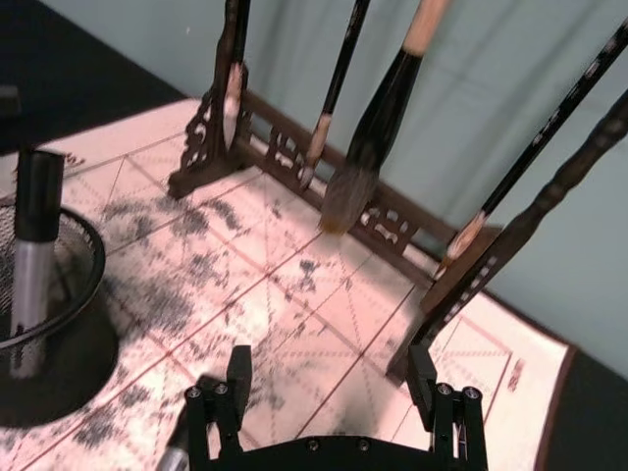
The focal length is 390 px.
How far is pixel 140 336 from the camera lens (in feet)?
0.86

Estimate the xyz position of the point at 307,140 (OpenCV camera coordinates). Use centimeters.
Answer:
(-0.3, -7.1, 28.9)

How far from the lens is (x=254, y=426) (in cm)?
24.3

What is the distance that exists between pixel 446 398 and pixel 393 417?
0.14 m

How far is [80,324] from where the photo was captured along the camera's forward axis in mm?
188

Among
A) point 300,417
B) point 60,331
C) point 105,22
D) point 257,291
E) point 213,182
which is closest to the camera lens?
point 60,331

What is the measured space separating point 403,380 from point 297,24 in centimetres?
32.9

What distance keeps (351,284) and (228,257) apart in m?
0.11

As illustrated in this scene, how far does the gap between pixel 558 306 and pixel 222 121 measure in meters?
0.35

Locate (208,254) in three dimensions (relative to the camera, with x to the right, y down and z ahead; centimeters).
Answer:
(-8.7, 1.6, 32.5)

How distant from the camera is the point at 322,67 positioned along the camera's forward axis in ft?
1.23

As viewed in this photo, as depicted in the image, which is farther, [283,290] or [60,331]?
[283,290]

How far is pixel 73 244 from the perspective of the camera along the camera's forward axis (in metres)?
0.22

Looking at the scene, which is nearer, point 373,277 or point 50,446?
point 50,446

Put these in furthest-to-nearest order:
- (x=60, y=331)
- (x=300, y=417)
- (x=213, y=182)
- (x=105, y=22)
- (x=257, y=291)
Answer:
(x=105, y=22), (x=213, y=182), (x=257, y=291), (x=300, y=417), (x=60, y=331)

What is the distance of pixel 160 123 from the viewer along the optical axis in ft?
1.41

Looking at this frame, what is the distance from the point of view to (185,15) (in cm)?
43.3

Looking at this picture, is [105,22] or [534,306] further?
[105,22]

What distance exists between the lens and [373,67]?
0.35m

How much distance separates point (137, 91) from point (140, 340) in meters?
0.33

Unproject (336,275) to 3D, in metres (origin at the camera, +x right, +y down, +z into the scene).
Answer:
(0.021, 0.035, 0.343)

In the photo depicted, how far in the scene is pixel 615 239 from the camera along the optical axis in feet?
1.00

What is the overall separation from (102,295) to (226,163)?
20.2cm
